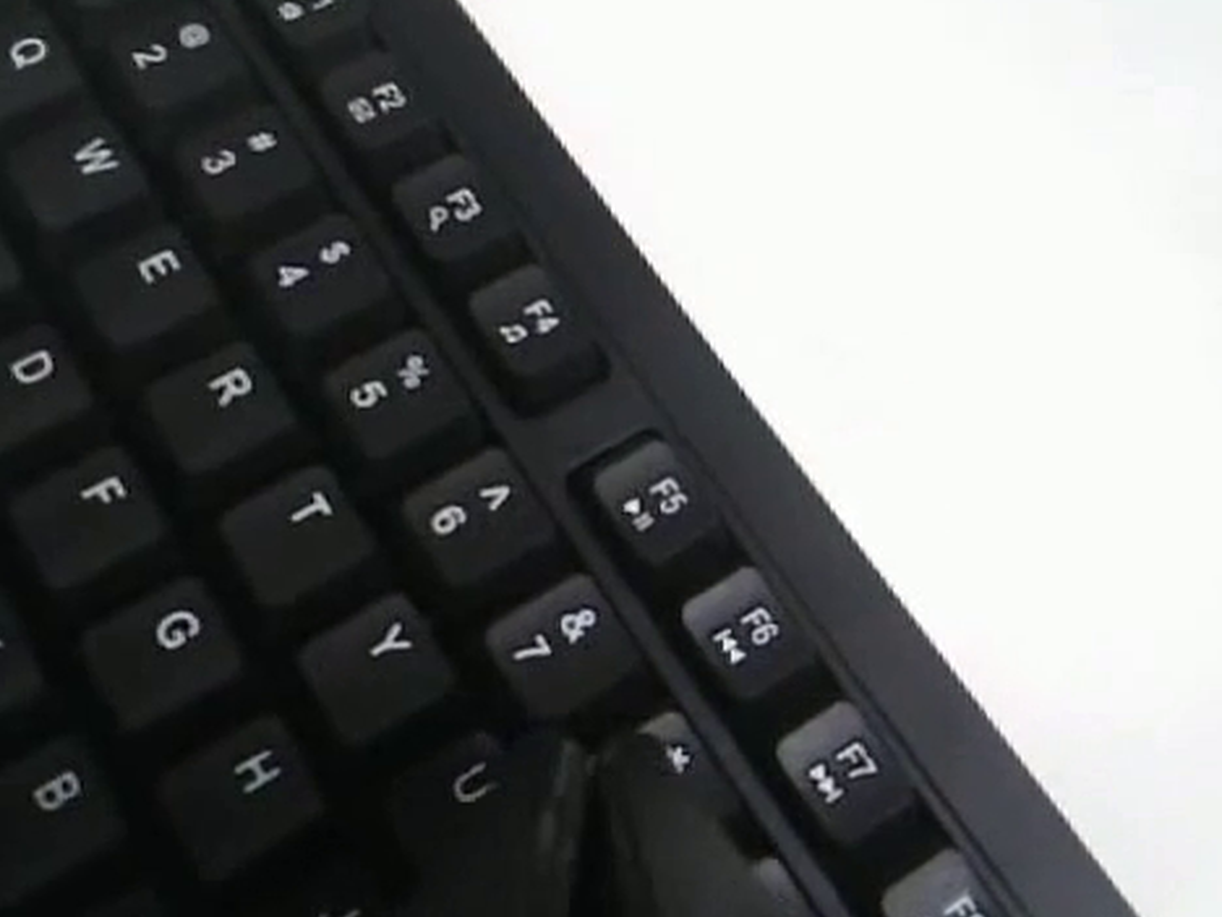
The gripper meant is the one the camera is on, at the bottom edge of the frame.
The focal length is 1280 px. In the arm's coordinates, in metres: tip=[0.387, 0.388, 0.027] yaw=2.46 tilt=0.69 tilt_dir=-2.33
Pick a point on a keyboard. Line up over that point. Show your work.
Keyboard: pixel (236, 442)
Where the gripper would land: (567, 906)
Offset right in the image ≈ -0.040 m
Offset up in the image ≈ 0.053 m
Image right, in the arm's axes = (cos(yaw), sin(yaw)) = (cos(2.46), sin(2.46)) = (-0.777, 0.630)
Image up, in the arm's axes = (-sin(yaw), cos(yaw)) = (-0.630, -0.777)
Move = offset right * image right + offset up * image up = -0.040 * (-0.777, 0.630) + 0.053 * (-0.630, -0.777) = (-0.002, -0.066) m
Goal = tip + move = (0.387, 0.388) + (-0.002, -0.066) = (0.385, 0.322) m
Length of the move = sqrt((-0.002)^2 + (-0.066)^2) = 0.066 m
Already lined up (within 0.02 m)? 0.066 >= 0.02, so no
